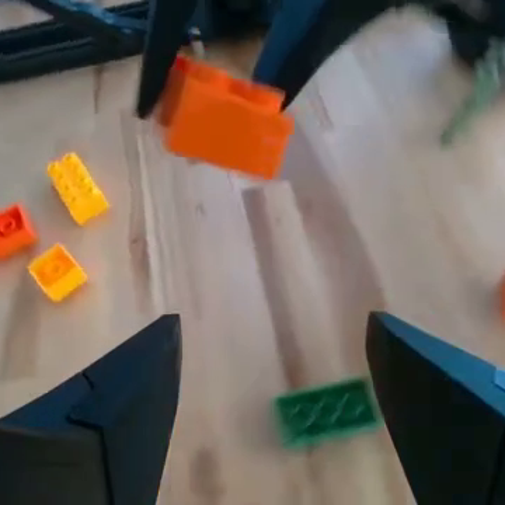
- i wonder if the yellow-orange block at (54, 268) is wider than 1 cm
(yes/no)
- yes
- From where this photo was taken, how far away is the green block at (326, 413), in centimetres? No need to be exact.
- 29 cm
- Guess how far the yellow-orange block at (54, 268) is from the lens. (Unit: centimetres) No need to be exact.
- 36 cm
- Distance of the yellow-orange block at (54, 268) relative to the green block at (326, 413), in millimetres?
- 233 mm
